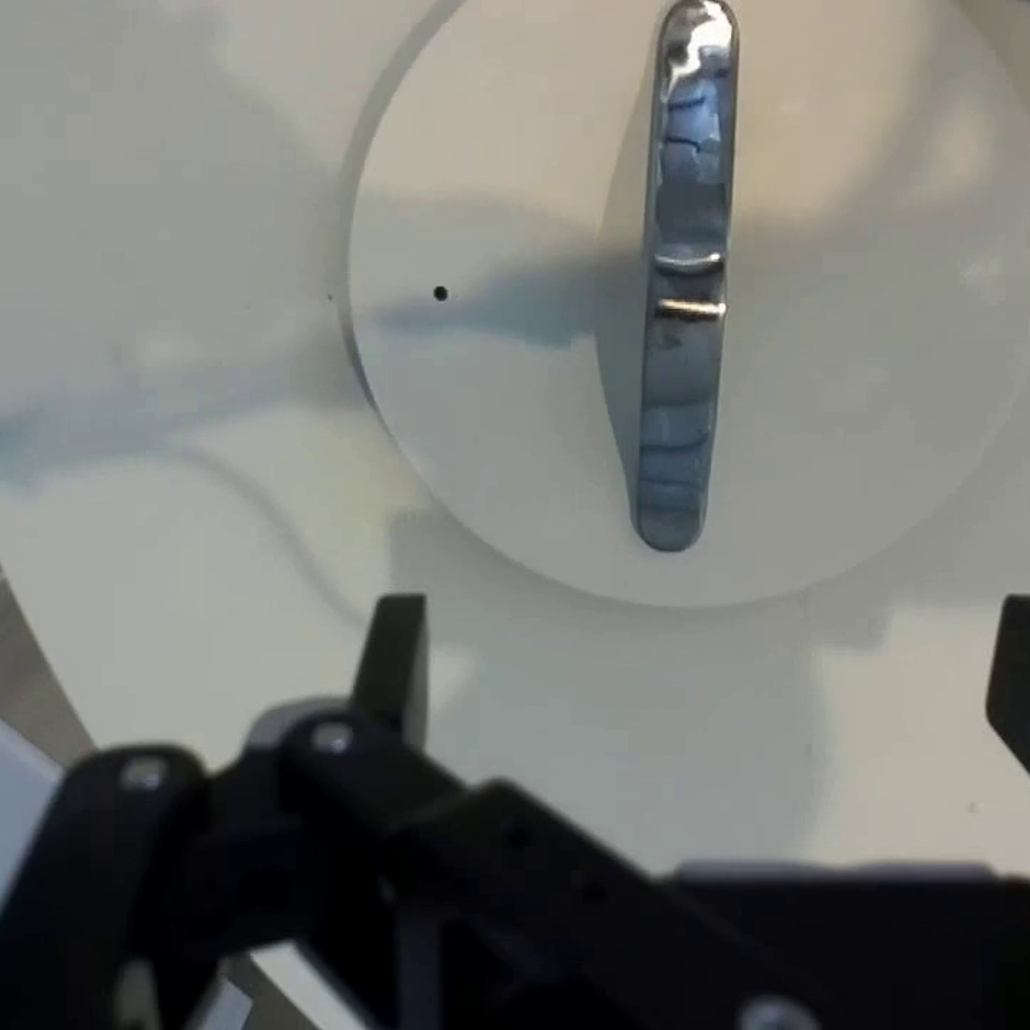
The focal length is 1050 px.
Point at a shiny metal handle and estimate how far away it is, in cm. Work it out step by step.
Pixel: (695, 45)
Edge pixels: (646, 273), (725, 277)
Apparent size = √((725 − 646)² + (277 − 273)²) = 79 px
Physical size ≈ 2.2 cm
Depth = focal length × physical size / apparent size = 1050 × 2.2 / 79 = 29.2 cm
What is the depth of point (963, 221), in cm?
30.2
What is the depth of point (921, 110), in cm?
29.3
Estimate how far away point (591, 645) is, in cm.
38.0
